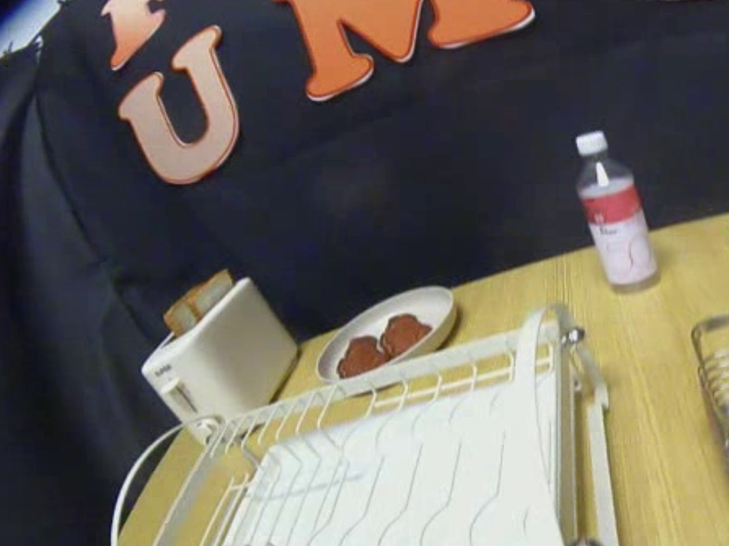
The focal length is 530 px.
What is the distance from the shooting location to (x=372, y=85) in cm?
76.9

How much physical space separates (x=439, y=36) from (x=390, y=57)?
0.252ft

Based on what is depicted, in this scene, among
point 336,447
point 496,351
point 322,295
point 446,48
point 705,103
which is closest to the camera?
point 496,351

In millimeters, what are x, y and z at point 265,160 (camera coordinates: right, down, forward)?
(-185, -218, 887)

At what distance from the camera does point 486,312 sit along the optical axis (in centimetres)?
63.7

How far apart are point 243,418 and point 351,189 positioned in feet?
1.470

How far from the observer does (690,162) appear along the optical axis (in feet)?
2.083

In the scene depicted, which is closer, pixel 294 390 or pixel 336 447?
pixel 336 447

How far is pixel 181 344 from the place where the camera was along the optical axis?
637mm

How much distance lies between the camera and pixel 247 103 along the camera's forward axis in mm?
856

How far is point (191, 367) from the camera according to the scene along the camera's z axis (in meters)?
0.636

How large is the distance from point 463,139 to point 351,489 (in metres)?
0.558

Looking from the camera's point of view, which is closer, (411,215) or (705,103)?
(705,103)

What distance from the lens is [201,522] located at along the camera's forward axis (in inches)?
20.40

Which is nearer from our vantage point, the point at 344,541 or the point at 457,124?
the point at 344,541

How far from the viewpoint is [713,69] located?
575 millimetres

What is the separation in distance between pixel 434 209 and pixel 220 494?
1.752 feet

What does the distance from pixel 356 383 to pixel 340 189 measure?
46.1 centimetres

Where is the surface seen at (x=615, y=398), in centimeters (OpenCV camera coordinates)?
(18.5, 10.6, 35.5)

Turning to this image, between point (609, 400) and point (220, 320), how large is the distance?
1.628 feet

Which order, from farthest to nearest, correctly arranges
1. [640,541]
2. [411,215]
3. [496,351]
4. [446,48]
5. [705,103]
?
[411,215] → [446,48] → [705,103] → [496,351] → [640,541]

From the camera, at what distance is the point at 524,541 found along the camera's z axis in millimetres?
271

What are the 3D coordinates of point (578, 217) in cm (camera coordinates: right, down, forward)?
(29.8, -9.9, 73.0)
